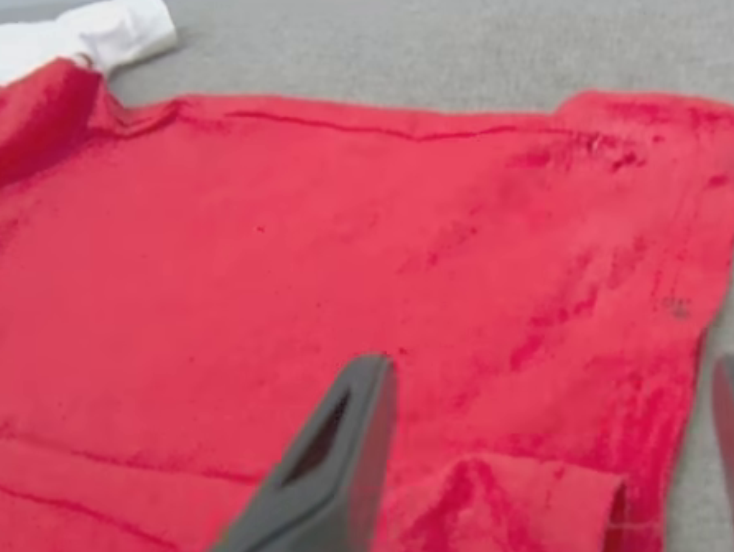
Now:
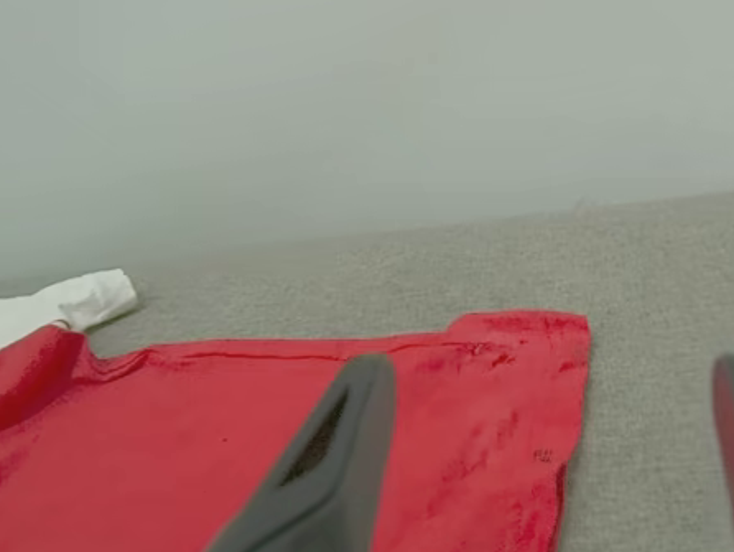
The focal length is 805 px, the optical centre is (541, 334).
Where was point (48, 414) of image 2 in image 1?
[58, 171]
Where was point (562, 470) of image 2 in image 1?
[700, 333]
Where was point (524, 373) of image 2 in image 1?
[657, 183]
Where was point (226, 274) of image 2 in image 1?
[286, 12]
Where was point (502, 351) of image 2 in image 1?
[629, 150]
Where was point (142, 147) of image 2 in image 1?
out of view
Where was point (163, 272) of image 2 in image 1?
[214, 4]
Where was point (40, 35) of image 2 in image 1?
out of view
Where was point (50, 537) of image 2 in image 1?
[41, 331]
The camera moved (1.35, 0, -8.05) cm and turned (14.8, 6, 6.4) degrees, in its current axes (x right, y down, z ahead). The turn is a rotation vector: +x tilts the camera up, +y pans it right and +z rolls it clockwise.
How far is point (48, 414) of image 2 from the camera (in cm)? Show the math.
Same point in image 1: (58, 171)
Lens distortion: small
Corrected for the turn = (58, 171) rotated by (-14.8, -6, -6.4) degrees = (-63, 440)
Disparity in x = -63 - 48 = -111 px
Pixels from centre = -63 - 541 = -604 px
Depth = (focal length × move right - pixels from centre × move ahead) / disparity = (805 × 1.35 - (-604) × (-8.05)) / (-111) = (1086.75 - 4862.2) / (-111) = -3775.45 / (-111) = 34.0 cm
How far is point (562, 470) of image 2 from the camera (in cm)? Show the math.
Same point in image 1: (700, 333)
Lens distortion: small
Corrected for the turn = (700, 333) rotated by (-14.8, -6, -6.4) degrees = (628, 530)
Disparity in x = 628 - 562 = 66 px
Pixels from centre = 628 - 541 = 87 px
Depth = (focal length × move right - pixels from centre × move ahead) / disparity = (805 × 1.35 - 87 × (-8.05)) / 66 = (1086.75 - (-700.35)) / 66 = 1787.1 / 66 = 27.1 cm
